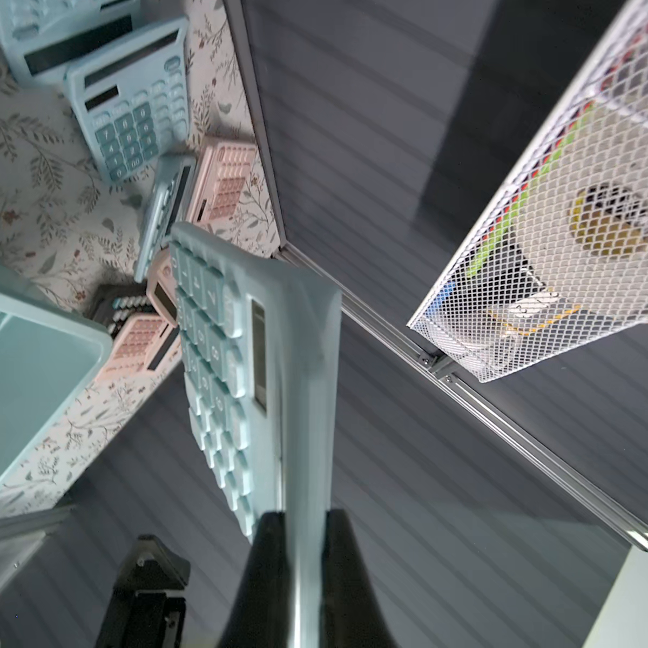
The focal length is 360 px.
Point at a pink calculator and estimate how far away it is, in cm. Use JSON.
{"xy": [225, 167], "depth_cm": 50.7}
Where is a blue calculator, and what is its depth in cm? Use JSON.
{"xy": [49, 32], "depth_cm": 27.1}
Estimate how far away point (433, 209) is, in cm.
46.3
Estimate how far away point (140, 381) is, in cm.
71.0
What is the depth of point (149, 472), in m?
0.803
